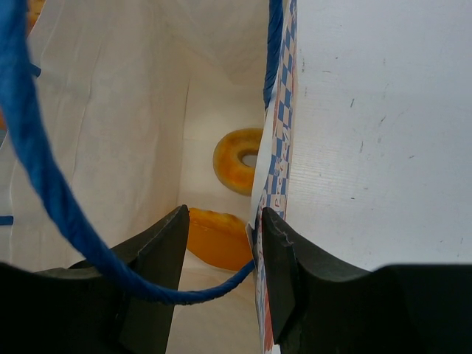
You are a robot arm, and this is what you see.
how far sideways is the orange pastry at (218, 241) from the tool tip
Answer in a sentence.

Laterally, the orange pastry at (218, 241) lies away from the gripper tips by 16 mm left.

How far ahead of your fingertips is the orange pastry at (218, 241), counting only the way the gripper faces? Answer in a sentence.

Only counting the approach direction, the orange pastry at (218, 241) is forward of the fingertip plane by 87 mm.

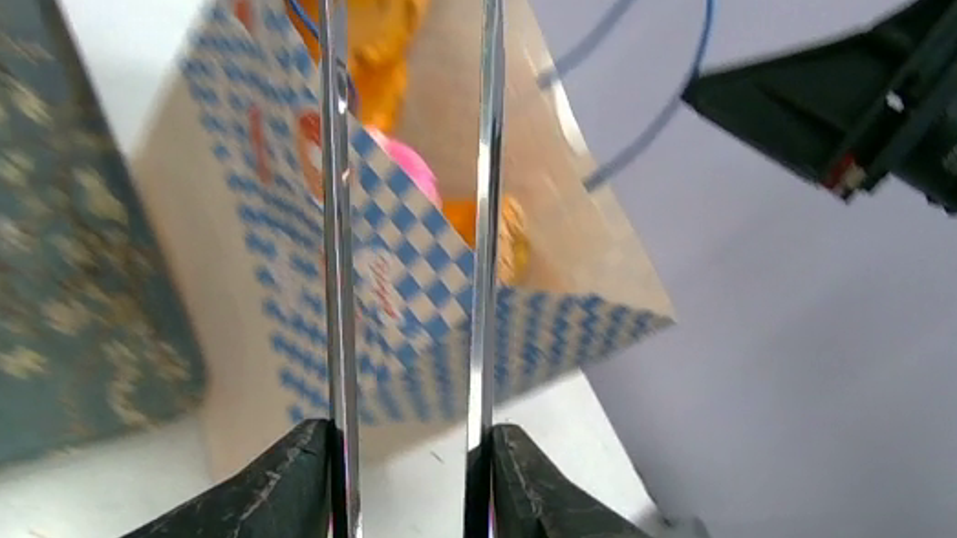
how far sideways is the bag at (249, 268) from the tool tip
Answer in a sentence.

Laterally, the bag at (249, 268) lies away from the gripper tips by 116 mm left.

How far ahead of your fingertips is the bag at (249, 268), counting only the way the gripper faces? Answer in a sentence.

Only counting the approach direction, the bag at (249, 268) is forward of the fingertip plane by 253 mm.

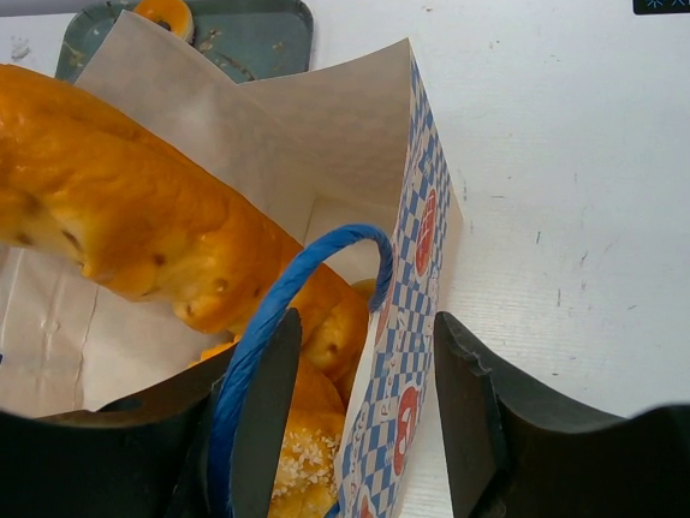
how far sideways is the blue handle from the tool tip
Answer in a sentence.

Laterally, the blue handle lies away from the gripper tips by 23 mm left.

How far ahead of your fingertips is the paper bag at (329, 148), counting only the way the gripper faces? Answer in a sentence.

Only counting the approach direction, the paper bag is forward of the fingertip plane by 147 mm.

